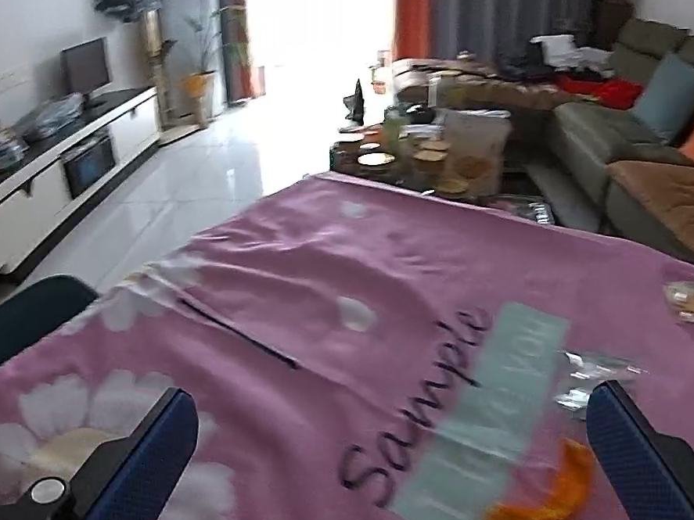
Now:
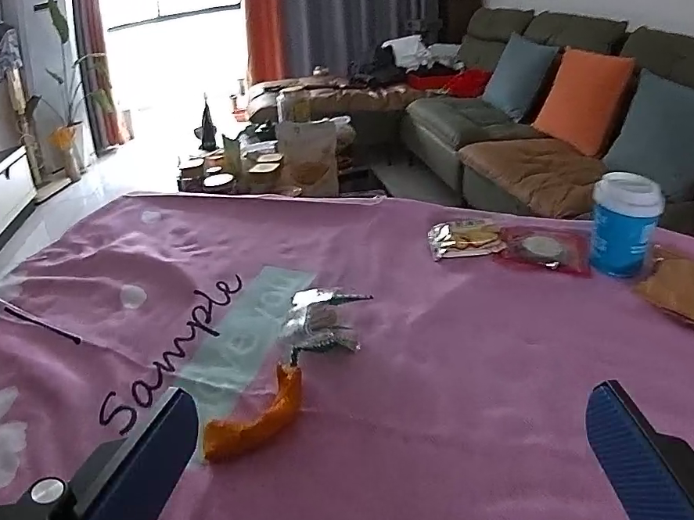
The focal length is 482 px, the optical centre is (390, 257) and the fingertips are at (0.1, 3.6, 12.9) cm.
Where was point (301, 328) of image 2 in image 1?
[587, 398]
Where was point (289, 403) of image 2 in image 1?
[583, 490]
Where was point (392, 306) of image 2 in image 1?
[652, 376]
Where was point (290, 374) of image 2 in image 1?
[584, 455]
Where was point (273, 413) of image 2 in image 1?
[566, 498]
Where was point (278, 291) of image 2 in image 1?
[532, 337]
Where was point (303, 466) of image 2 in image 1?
out of view
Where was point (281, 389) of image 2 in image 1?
[570, 469]
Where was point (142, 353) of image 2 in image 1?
[384, 395]
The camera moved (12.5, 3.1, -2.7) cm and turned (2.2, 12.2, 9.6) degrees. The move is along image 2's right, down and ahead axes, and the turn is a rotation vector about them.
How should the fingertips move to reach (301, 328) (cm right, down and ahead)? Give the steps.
In image 1: (587, 398)
Lens distortion: too large to triangulate
Depth ≈ 29.5 cm
Right of the camera ≈ -5.6 cm
Down from the camera ≈ 4.4 cm
From the fingertips = (right, down, depth) − fingertips = (-5.6, 4.4, 29.5) − (0.1, 3.6, 12.9) = (-5.7, 0.8, 16.6) cm
Is that point where the fingertips would close? no
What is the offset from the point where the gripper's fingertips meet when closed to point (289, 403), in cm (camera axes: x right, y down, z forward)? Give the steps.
In image 1: (583, 490)
Lens distortion: too large to triangulate
Depth ≈ 25.3 cm
Right of the camera ≈ -5.6 cm
Down from the camera ≈ 8.1 cm
From the fingertips = (right, down, depth) − fingertips = (-5.6, 8.1, 25.3) − (0.1, 3.6, 12.9) = (-5.7, 4.5, 12.4) cm
Is that point where the fingertips would close? no
